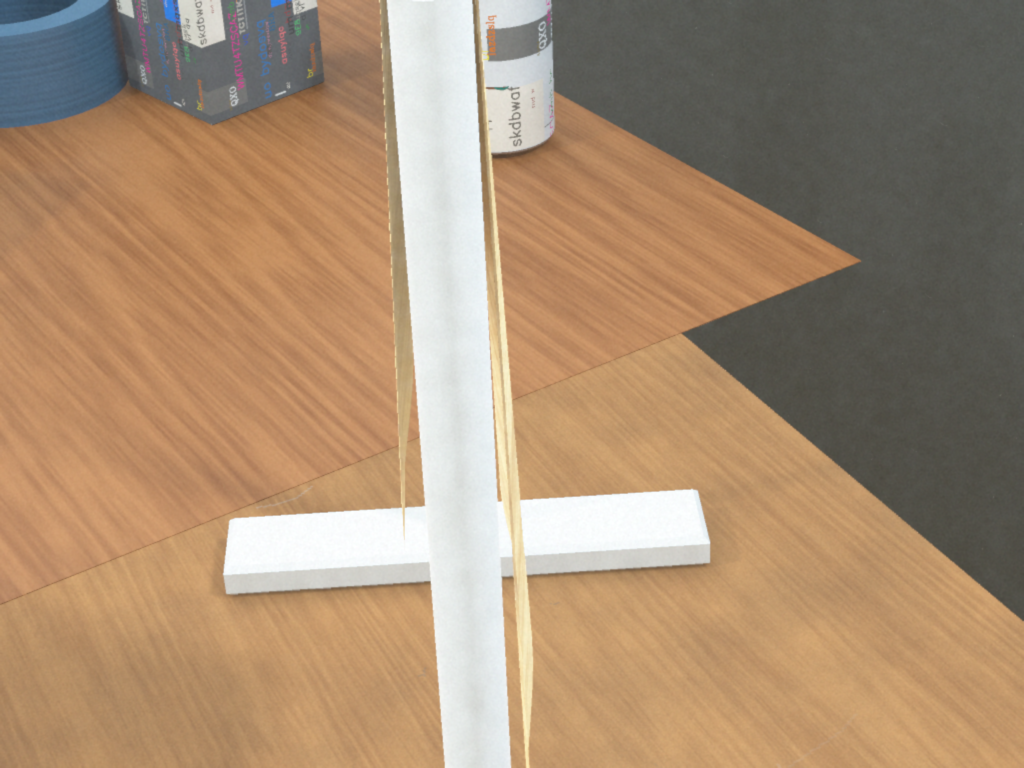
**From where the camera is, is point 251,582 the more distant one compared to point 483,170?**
yep

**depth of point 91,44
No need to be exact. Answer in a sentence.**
Point 91,44 is at a depth of 95 cm.

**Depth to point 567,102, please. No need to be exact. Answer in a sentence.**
The depth at point 567,102 is 95 cm.

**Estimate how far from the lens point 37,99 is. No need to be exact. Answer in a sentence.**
The distance between the lens and point 37,99 is 95 cm.

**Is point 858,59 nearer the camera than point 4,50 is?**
nope

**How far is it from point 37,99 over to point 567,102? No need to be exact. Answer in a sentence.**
The segment joining point 37,99 and point 567,102 has a length of 26 cm.

